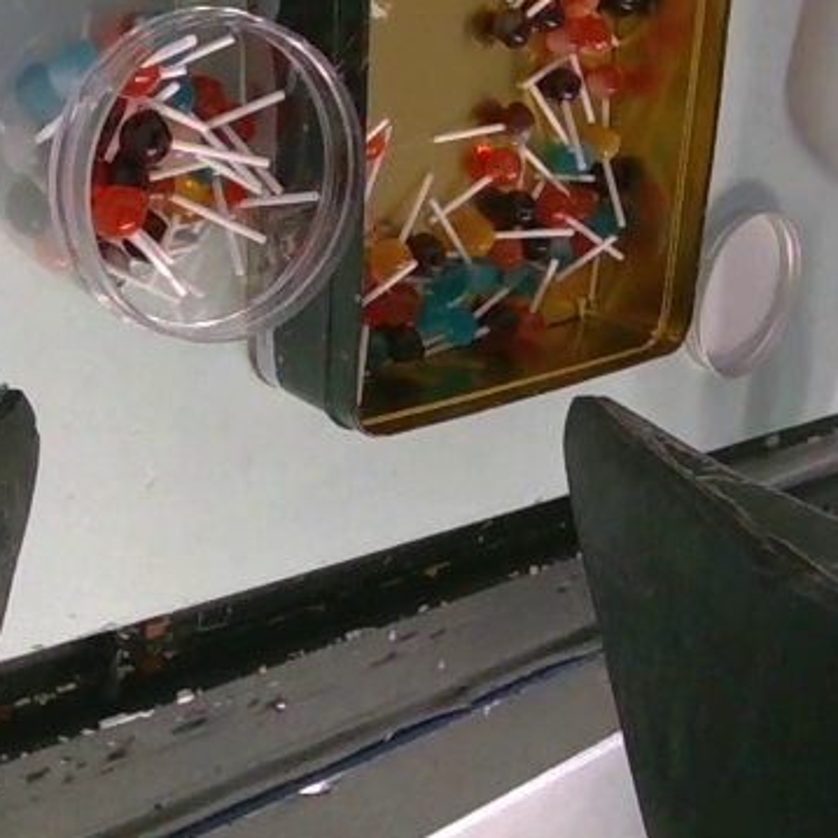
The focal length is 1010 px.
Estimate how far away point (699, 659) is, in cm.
10.0
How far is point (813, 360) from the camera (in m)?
0.570
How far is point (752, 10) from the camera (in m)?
0.460
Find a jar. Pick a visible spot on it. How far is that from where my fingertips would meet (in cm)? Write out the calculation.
Where the fingertips would meet: at (294, 416), depth: about 14.9 cm
Jar: at (190, 213), depth: about 29.5 cm
Ahead = object depth - fingertip depth = 29.5 - 14.9 = 14.6 cm
Right of the fingertips: about -3.3 cm
Down from the fingertips: about -4.2 cm
Total distance = sqrt(ahead^2 + right^2 + down^2) = sqrt(14.6^2 + (-3.3)^2 + (-4.2)^2) = 15.5 cm
